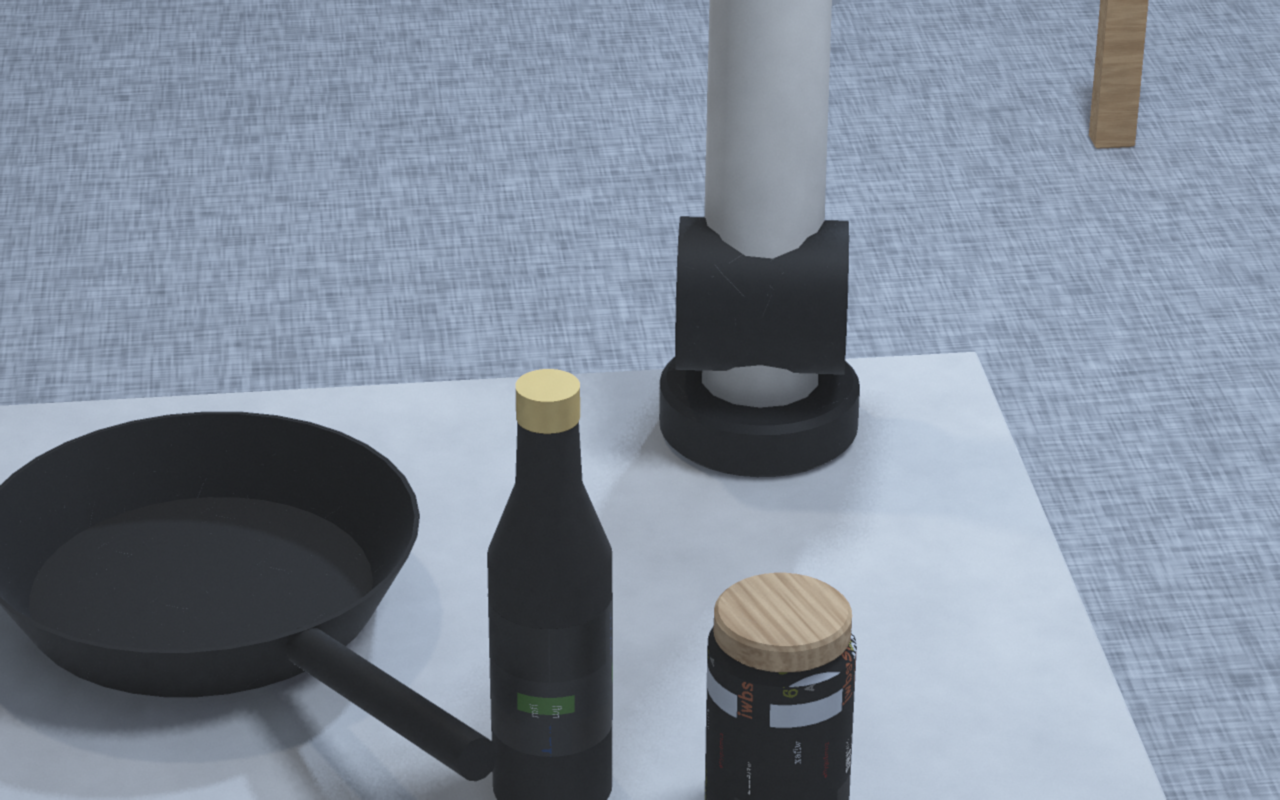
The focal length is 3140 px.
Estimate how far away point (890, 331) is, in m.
3.571
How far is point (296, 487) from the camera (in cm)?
178.2
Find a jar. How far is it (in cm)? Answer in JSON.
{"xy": [780, 691], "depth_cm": 146.9}
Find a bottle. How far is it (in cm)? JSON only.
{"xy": [550, 611], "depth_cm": 147.9}
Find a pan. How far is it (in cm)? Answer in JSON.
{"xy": [219, 563], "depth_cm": 173.2}
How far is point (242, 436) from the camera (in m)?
1.790
